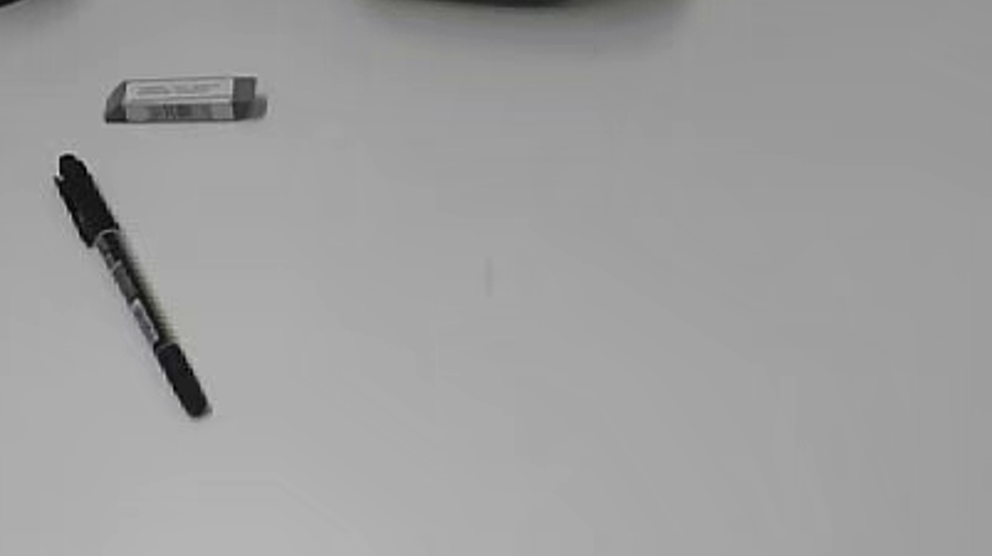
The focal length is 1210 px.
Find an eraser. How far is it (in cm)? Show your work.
Pixel: (142, 100)
Endpoints: (107, 102), (255, 97)
Apparent span = √((255 − 107)² + (102 − 97)²) = 148 px
Physical span ≈ 6.2 cm
Distance from the camera = focal length × physical span ÷ apparent span = 1210 × 6.2 ÷ 148 = 50.7 cm
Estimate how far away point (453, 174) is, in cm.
47.8
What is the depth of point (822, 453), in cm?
39.6
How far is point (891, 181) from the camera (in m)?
0.460
